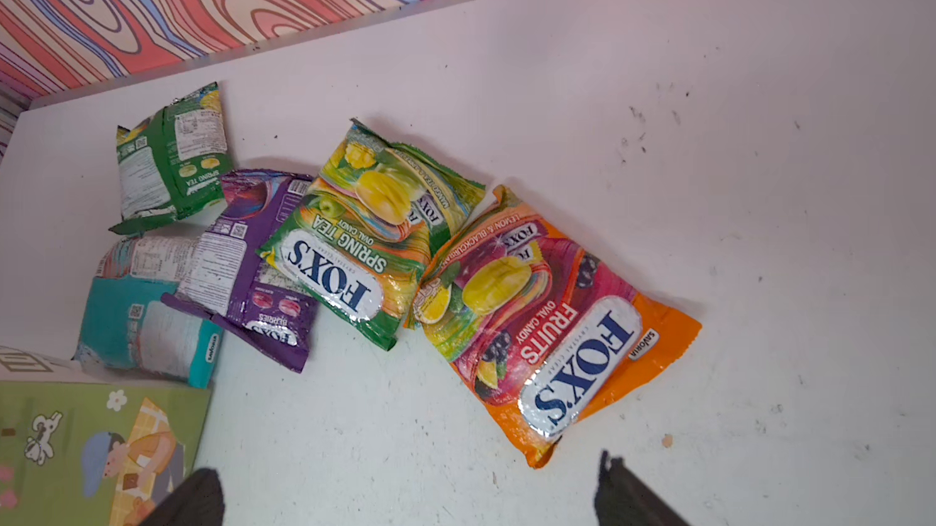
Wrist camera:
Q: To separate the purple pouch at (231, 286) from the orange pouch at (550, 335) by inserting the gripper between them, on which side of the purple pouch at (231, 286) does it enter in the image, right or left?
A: Right.
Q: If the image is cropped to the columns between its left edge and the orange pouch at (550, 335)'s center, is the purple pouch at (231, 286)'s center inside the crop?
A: Yes.
